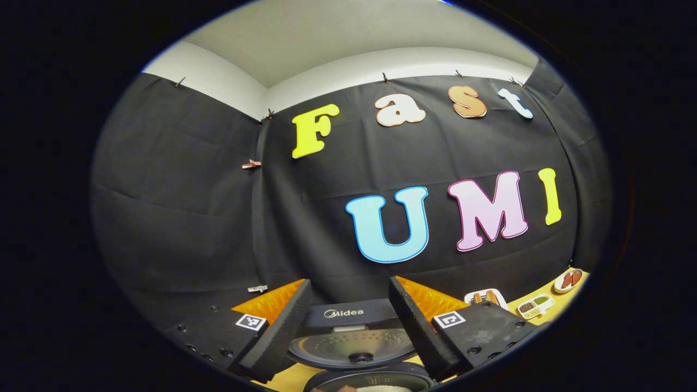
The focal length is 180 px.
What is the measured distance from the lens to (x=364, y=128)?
761mm

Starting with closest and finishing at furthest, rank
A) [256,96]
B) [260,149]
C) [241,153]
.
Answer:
[241,153] < [260,149] < [256,96]

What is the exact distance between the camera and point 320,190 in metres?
0.779

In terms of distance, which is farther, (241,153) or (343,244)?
(241,153)

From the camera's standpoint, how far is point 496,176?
50.1 centimetres

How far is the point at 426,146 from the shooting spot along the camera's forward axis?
0.642 metres

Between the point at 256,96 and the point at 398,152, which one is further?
the point at 256,96

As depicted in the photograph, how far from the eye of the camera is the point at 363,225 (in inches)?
26.66

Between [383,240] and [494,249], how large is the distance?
0.457 meters

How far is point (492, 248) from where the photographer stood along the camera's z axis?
46.5 cm

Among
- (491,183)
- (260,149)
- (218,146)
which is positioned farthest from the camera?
(260,149)

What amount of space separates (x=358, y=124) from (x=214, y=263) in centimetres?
97.4

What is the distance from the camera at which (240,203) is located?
75.2 cm

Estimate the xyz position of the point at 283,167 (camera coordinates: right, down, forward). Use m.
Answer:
(-0.363, -0.202, 0.881)

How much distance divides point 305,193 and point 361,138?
399mm

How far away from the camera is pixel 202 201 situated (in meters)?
0.539

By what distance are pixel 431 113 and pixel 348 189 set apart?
22.06 inches

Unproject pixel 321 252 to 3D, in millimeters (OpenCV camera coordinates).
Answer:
(-125, 254, 708)

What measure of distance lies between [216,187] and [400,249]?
33.48 inches

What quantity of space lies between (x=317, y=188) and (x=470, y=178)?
0.658m

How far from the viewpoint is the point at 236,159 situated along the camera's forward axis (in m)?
0.776

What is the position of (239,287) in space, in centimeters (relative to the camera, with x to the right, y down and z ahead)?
(-49.4, 44.6, 56.7)
